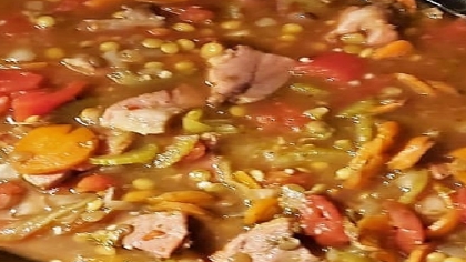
the sliced carrot at <53, 149> actual length: 2.9 centimetres
3D distance between the sliced carrot at <53, 149> and the ham chunk at <265, 249>: 8.4 centimetres
viewer distance to the ham chunk at <265, 249>: 43.2 centimetres
